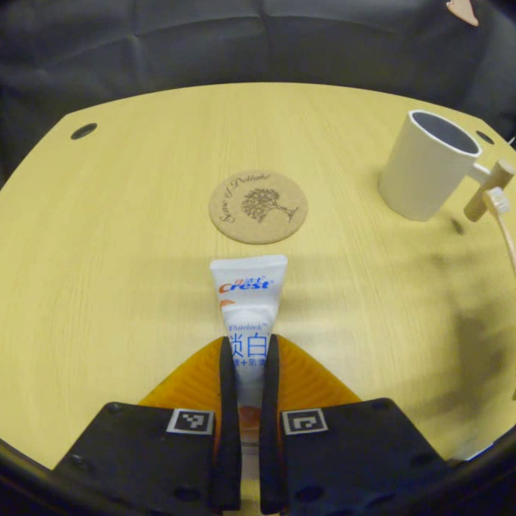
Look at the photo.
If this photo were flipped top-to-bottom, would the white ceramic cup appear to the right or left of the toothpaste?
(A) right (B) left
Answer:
(A) right
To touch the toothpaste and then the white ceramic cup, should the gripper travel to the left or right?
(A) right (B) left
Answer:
(A) right
